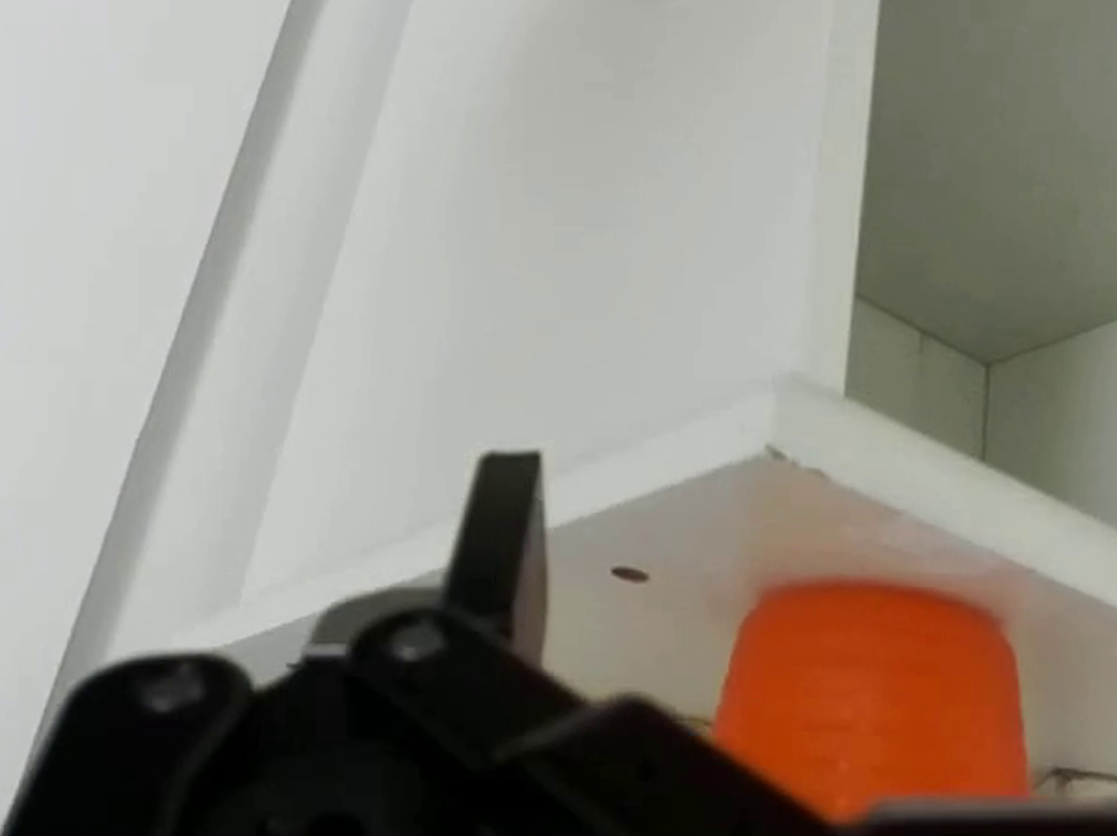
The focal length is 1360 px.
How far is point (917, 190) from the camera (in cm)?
59.8
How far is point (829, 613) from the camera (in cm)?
26.4
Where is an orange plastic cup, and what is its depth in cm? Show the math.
Pixel: (870, 708)
Edges: (716, 714), (1017, 682)
Span in the image = √((1017 - 716)² + (714 - 682)²) = 303 px
Physical span ≈ 6.0 cm
Distance = focal length × physical span / span in the image = 1360 × 6.0 / 303 = 26.9 cm
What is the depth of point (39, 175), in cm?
49.8
